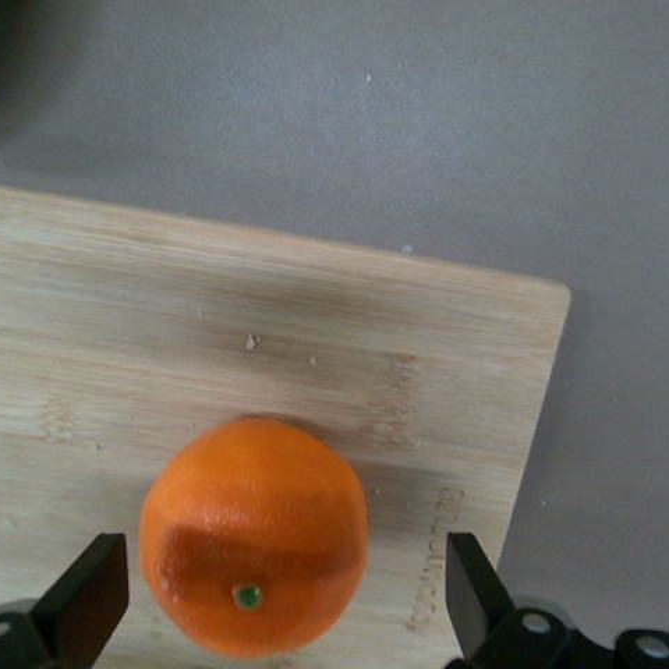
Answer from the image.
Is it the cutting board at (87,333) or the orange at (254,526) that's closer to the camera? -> The orange.
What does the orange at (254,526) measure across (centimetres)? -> 7.1 centimetres.
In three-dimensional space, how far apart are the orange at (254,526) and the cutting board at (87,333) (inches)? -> 3.8 inches.
